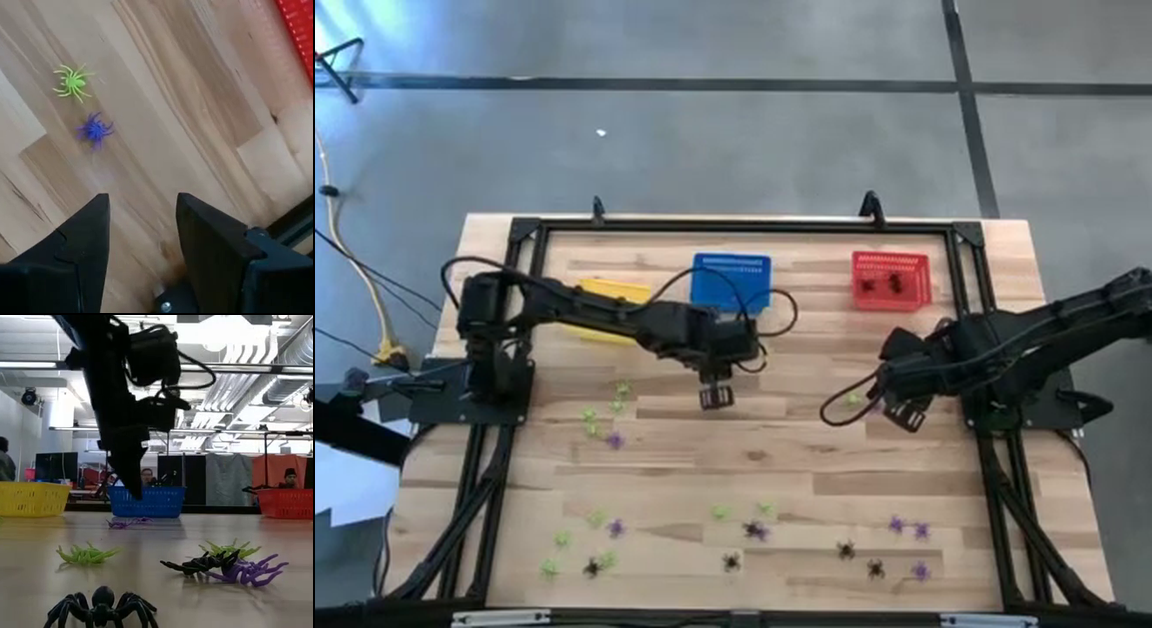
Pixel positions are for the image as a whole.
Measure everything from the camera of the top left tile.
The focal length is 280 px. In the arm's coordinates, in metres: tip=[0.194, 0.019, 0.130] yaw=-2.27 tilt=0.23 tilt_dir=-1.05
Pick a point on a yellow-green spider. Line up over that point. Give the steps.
Yellow-green spider: at (72, 82)
Going straight down, the gripper lands at: (119, 153)
Offset right in the image ≈ -0.040 m
Offset up in the image ≈ 0.062 m
Image right, in the arm's axes = (cos(yaw), sin(yaw)) = (cos(-2.27), sin(-2.27)) = (-0.644, -0.765)
Image up, in the arm's axes = (-sin(yaw), cos(yaw)) = (0.765, -0.644)
Move = offset right × image right + offset up × image up = -0.040 × (-0.644, -0.765) + 0.062 × (0.765, -0.644) = (0.073, -0.009) m
New position = tip + move = (0.194, 0.019) + (0.073, -0.009) = (0.267, 0.010) m
Distance to move = √(0.073² + (-0.009)²) = 0.074 m
Lined up before the move (within 0.02 m)? 0.074 ≥ 0.02, so no
